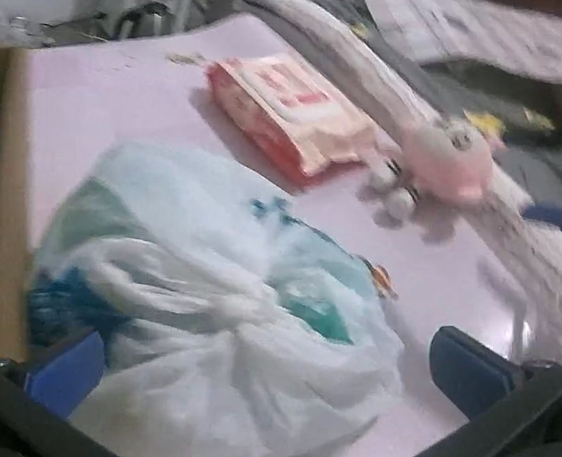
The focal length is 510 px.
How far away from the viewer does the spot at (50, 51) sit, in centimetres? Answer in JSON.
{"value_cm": 59}
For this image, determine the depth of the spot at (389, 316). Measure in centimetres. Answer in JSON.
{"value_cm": 39}
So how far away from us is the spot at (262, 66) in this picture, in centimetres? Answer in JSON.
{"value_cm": 55}
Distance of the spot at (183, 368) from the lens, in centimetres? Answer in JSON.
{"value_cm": 23}
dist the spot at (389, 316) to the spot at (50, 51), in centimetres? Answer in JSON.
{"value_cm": 53}
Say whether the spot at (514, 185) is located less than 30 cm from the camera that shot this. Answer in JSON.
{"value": false}
